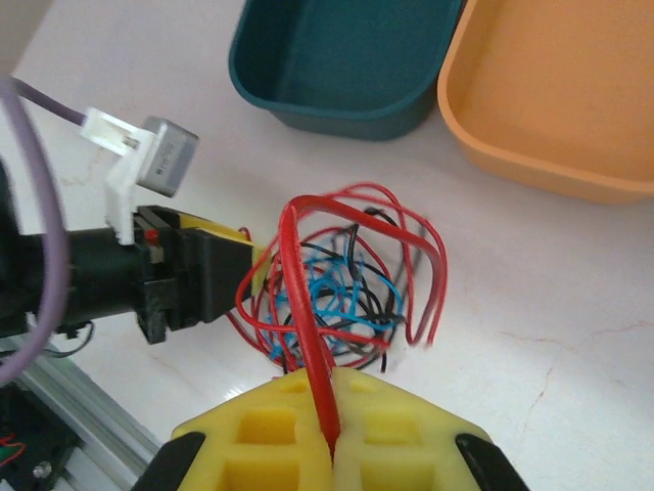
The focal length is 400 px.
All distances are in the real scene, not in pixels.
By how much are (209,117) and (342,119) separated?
0.570 feet

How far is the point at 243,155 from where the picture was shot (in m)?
0.37

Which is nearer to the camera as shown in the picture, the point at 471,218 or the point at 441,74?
the point at 441,74

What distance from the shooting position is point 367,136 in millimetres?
311

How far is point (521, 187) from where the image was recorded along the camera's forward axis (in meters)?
0.29

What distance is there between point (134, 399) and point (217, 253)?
7.86 inches

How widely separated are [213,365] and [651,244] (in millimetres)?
330

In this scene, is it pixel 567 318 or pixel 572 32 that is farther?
pixel 572 32

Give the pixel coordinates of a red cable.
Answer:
(307,297)

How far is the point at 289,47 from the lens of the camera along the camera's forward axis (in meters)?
0.36

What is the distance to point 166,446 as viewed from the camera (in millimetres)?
61

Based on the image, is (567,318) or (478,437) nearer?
(478,437)

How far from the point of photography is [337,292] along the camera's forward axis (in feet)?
0.99

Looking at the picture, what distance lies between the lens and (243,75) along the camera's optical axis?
31.6cm

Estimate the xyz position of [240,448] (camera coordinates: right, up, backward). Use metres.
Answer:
(-0.013, -0.031, -0.060)

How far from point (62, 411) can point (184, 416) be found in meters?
0.13

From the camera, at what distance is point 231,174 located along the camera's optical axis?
14.44 inches

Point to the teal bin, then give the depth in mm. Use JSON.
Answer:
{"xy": [337, 61], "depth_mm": 352}

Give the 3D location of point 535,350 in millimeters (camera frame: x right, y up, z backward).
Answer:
(140, -70, -265)
